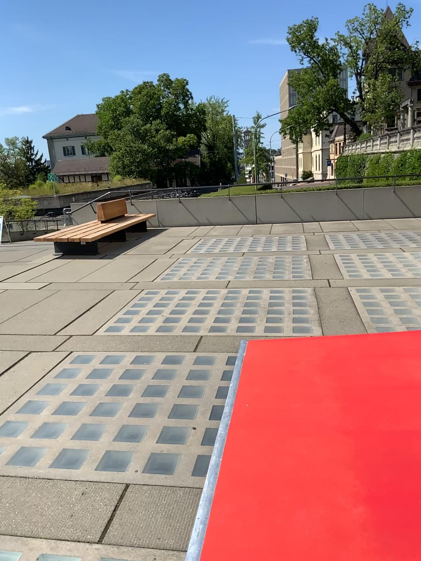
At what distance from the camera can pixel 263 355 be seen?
377cm

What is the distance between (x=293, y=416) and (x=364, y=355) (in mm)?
983

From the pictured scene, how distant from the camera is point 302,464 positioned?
2.32 m

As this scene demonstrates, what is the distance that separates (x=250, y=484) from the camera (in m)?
2.23

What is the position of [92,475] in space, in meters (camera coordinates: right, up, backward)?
(-0.60, -1.03, -2.39)

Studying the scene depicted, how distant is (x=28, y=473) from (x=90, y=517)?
1.49 ft

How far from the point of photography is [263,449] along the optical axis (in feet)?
8.15

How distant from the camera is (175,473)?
2441 millimetres

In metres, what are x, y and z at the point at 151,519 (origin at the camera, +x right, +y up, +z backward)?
(-0.27, -1.12, -2.13)

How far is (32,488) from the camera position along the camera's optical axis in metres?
2.35

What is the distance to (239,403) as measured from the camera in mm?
3025

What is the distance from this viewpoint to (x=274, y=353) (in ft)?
12.4

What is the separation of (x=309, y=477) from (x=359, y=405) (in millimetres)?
726

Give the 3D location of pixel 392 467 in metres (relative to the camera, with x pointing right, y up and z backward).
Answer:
(0.87, -0.92, -2.22)

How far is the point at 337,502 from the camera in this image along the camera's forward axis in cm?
205
